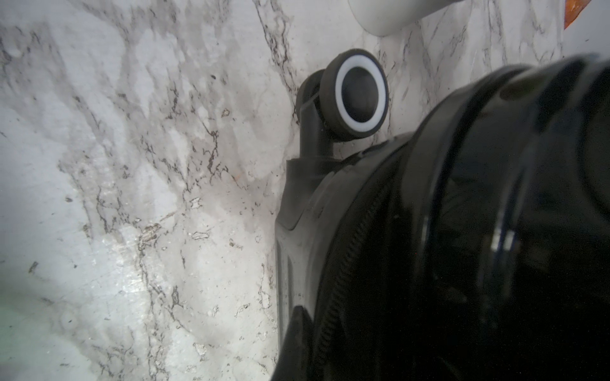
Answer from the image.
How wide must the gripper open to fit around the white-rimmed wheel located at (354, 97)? Close to 1.8 in.
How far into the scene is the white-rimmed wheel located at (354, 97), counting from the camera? Roughly 5.3 in from the viewpoint.
